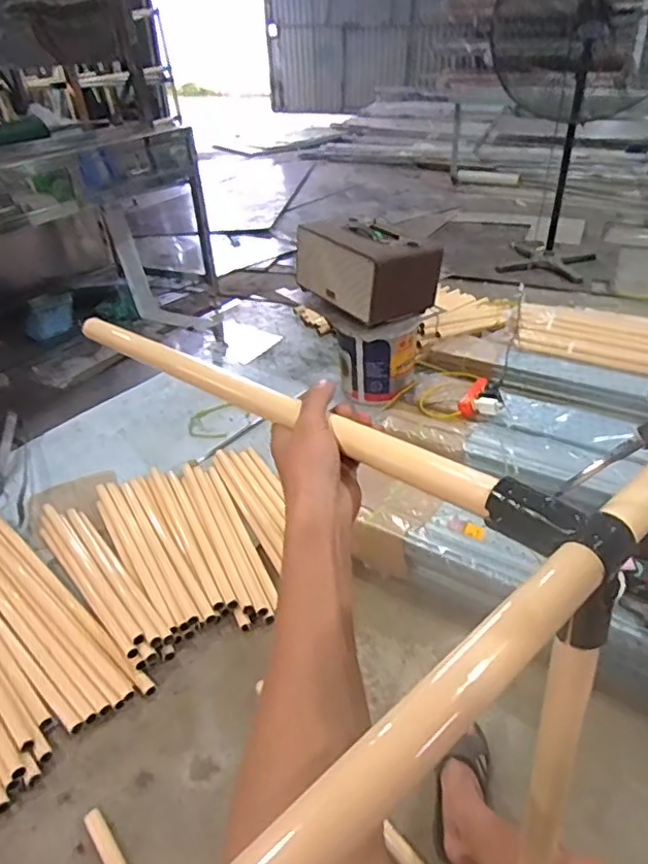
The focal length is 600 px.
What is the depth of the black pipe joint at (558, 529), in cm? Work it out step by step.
Endpoints: (487, 497), (633, 553)
True size ≈ 9.6 cm
Apparent size = √((633 - 487)² + (553 - 497)²) = 156 px
Depth = focal length · true size / apparent size = 600 · 9.6 / 156 = 36.9 cm
